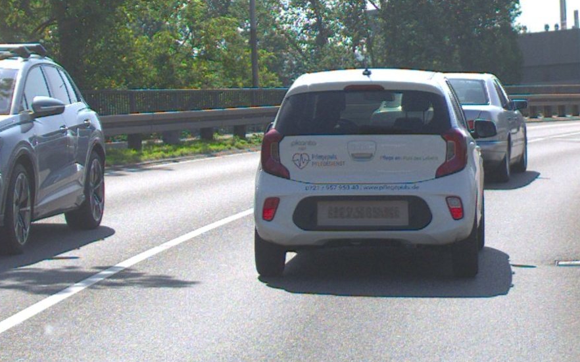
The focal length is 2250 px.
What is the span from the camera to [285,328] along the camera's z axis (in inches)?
516

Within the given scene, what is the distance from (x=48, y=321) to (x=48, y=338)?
0.70 m

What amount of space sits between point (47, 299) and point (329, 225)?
1911 millimetres

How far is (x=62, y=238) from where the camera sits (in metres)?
19.2

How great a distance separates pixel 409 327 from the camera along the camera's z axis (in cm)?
1308

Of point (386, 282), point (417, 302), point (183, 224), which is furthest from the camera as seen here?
point (183, 224)

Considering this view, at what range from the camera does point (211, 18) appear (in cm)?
5275

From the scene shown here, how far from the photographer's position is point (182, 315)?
541 inches

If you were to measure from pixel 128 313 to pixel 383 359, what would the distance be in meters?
2.57

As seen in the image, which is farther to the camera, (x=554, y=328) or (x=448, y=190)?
(x=448, y=190)

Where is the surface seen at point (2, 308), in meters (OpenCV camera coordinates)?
(-1.78, 0.78, 14.04)

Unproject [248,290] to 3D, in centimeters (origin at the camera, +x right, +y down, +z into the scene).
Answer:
(-28, 73, 1530)

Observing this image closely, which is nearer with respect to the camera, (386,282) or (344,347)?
(344,347)

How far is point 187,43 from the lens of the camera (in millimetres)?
53624

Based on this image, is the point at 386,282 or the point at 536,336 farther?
the point at 386,282

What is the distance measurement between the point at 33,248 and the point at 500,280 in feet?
15.0

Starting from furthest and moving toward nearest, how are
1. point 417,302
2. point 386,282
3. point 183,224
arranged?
1. point 183,224
2. point 386,282
3. point 417,302

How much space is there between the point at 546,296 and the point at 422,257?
0.96 meters

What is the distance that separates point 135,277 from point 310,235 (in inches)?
61.0

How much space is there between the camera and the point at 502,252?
1810cm

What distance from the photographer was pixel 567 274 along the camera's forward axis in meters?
16.3

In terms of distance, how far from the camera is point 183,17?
5329 centimetres

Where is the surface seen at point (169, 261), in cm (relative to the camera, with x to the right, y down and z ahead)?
(-93, 61, 1739)
